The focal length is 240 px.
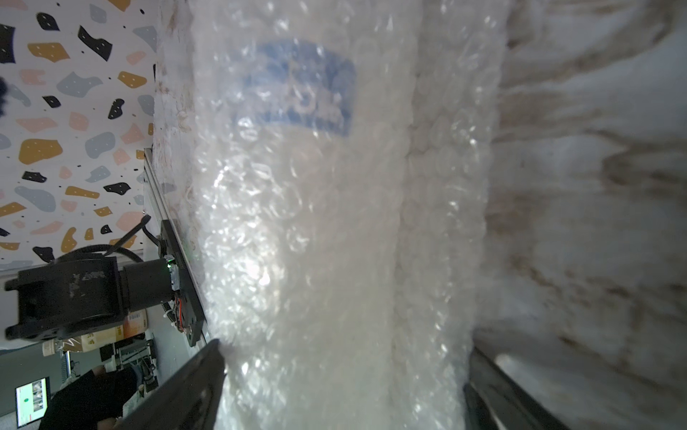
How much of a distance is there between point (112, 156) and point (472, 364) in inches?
27.01

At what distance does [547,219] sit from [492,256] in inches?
0.77

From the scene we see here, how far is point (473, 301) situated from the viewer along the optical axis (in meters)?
0.091

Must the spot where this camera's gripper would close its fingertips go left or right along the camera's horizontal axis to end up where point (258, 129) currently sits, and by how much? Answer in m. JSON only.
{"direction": "left", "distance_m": 0.021}

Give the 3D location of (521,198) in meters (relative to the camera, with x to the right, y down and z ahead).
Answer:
(0.060, -0.004, 0.079)

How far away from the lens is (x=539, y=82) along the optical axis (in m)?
0.074

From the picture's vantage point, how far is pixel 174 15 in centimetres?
31.8

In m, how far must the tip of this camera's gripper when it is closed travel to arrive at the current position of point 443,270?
0.052

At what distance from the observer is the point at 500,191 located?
8.3 centimetres

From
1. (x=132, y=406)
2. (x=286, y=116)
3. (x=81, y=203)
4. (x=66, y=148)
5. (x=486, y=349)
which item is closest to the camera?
(x=286, y=116)

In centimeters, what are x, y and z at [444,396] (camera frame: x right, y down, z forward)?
(4.5, 7.2, 10.1)

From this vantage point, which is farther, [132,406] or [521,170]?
[132,406]

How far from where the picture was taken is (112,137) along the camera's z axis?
19.05 inches

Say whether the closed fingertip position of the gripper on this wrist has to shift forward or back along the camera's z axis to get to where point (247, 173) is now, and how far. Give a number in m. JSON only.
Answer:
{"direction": "back", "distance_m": 0.029}

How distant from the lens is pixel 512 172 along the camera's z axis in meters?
0.080

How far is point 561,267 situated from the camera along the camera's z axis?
2.90 inches

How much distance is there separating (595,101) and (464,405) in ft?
0.349

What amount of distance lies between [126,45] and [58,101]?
0.148 meters

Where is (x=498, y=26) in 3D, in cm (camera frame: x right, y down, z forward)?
(5.3, -5.8, 8.0)

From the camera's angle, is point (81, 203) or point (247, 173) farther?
point (81, 203)

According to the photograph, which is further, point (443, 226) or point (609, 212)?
point (443, 226)

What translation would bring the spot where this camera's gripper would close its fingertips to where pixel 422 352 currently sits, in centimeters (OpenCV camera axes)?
(3.7, 0.7, 1.2)

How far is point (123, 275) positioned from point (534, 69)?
449 mm

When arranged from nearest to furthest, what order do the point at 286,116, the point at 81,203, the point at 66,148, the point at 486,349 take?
the point at 286,116 → the point at 486,349 → the point at 66,148 → the point at 81,203

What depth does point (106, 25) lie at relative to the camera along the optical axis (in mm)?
400

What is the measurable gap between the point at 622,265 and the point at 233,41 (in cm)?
11.6

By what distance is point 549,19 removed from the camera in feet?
0.234
